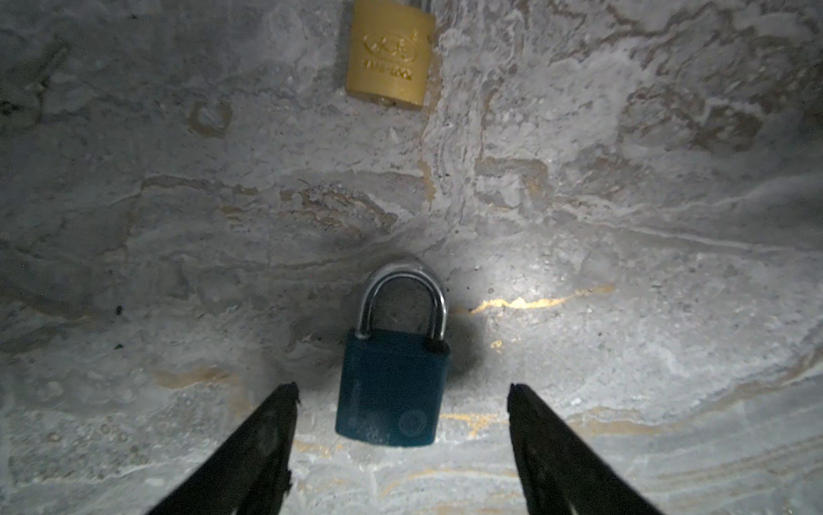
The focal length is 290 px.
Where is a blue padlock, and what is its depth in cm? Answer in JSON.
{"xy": [391, 391], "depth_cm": 10.0}
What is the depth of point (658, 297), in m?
0.110
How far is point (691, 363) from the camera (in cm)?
11.5
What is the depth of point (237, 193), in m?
0.101
